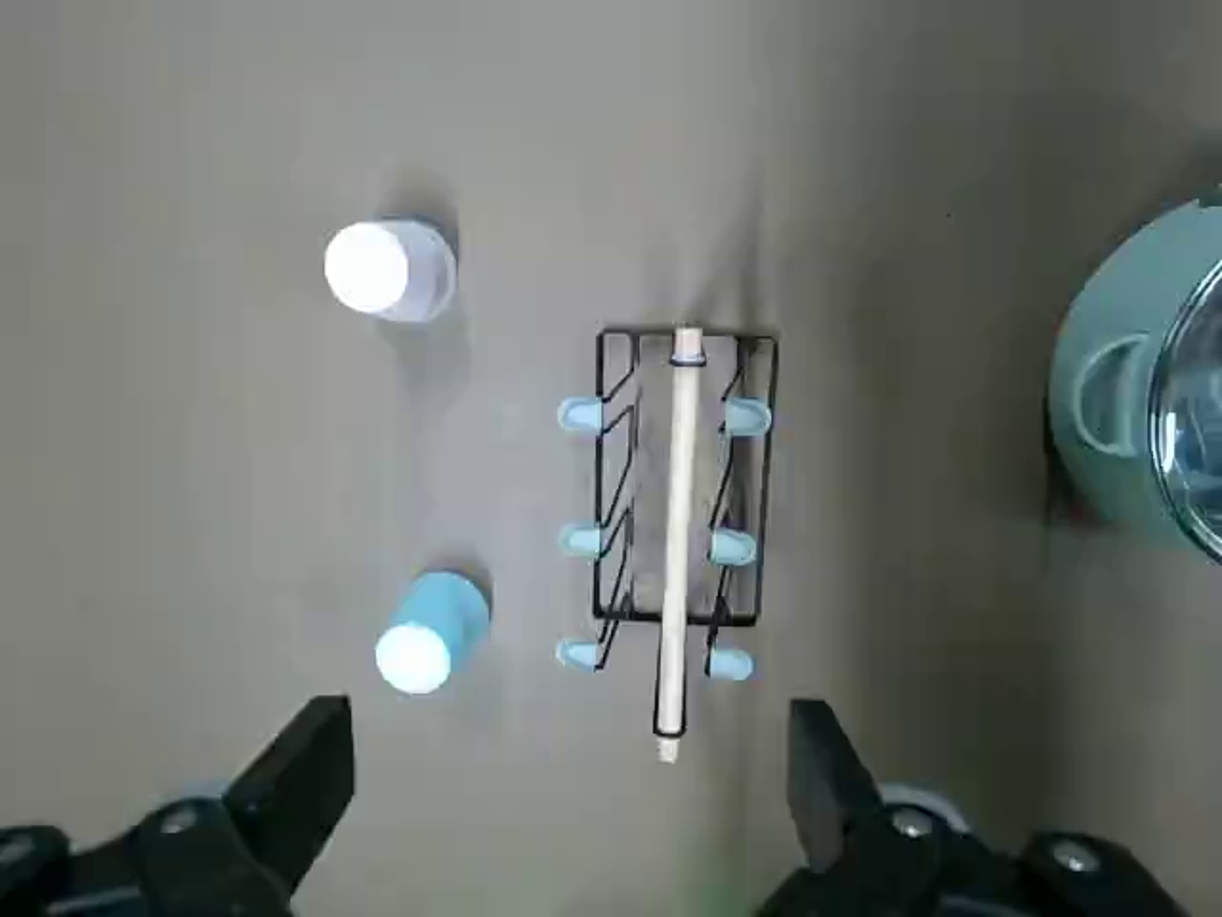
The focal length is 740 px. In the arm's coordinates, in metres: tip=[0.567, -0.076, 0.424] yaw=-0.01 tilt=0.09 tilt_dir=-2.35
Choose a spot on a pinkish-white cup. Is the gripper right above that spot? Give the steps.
Pinkish-white cup: pixel (392, 270)
Spot straight below the gripper: (646, 430)
Gap right in the picture: about -0.163 m
Gap up in the picture: about 0.116 m
Picture right, in the arm's axes = (cos(yaw), sin(yaw)) = (cos(-0.01), sin(-0.01)) = (1.000, -0.010)
Picture up, in the arm's axes = (-sin(yaw), cos(yaw)) = (0.010, 1.000)
Move = gap right * picture right + gap up * picture up = -0.163 * (1.000, -0.010) + 0.116 * (0.010, 1.000) = (-0.162, 0.118) m
New position = tip + move = (0.567, -0.076) + (-0.162, 0.118) = (0.405, 0.042) m
Distance to move = sqrt((-0.162)^2 + 0.118^2) = 0.200 m
Lined up (within 0.02 m)? 0.200 >= 0.02, so no
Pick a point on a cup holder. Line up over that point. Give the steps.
Cup holder: pixel (678, 497)
Spot straight below the gripper: (646, 430)
Gap right in the picture: about 0.024 m
Gap up in the picture: about -0.012 m
Picture right, in the arm's axes = (cos(yaw), sin(yaw)) = (cos(-0.01), sin(-0.01)) = (1.000, -0.010)
Picture up, in the arm's axes = (-sin(yaw), cos(yaw)) = (0.010, 1.000)
Move = gap right * picture right + gap up * picture up = 0.024 * (1.000, -0.010) + (-0.012) * (0.010, 1.000) = (0.024, -0.012) m
New position = tip + move = (0.567, -0.076) + (0.024, -0.012) = (0.591, -0.088) m
Distance to move = sqrt(0.024^2 + (-0.012)^2) = 0.027 m
Lined up before the move (within 0.02 m)? 0.027 >= 0.02, so no
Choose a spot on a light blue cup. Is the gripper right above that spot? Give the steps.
Light blue cup: pixel (436, 631)
Spot straight below the gripper: (646, 430)
Gap right in the picture: about -0.147 m
Gap up in the picture: about -0.134 m
Picture right, in the arm's axes = (cos(yaw), sin(yaw)) = (cos(-0.01), sin(-0.01)) = (1.000, -0.010)
Picture up, in the arm's axes = (-sin(yaw), cos(yaw)) = (0.010, 1.000)
Move = gap right * picture right + gap up * picture up = -0.147 * (1.000, -0.010) + (-0.134) * (0.010, 1.000) = (-0.148, -0.133) m
New position = tip + move = (0.567, -0.076) + (-0.148, -0.133) = (0.419, -0.209) m
Distance to move = sqrt((-0.148)^2 + (-0.133)^2) = 0.199 m
Lined up (within 0.02 m)? 0.199 >= 0.02, so no
